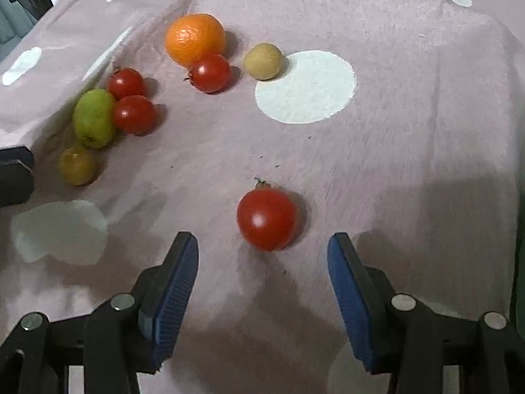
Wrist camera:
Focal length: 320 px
If the frame were rotated by one half-turn, where would the green fruit located at [94, 127] sit relative to the beige fruit located at [263, 61], right or left?
Right
If this image were projected onto a thin screen and watched from behind the screen, would the beige fruit located at [263, 61] appear to the left or right of the green fruit located at [94, 127]?
Left
If this photo were placed immediately to the left of another photo, would the red tomato located at [134, 116] be closer to the join than to this photo's outer edge?
No
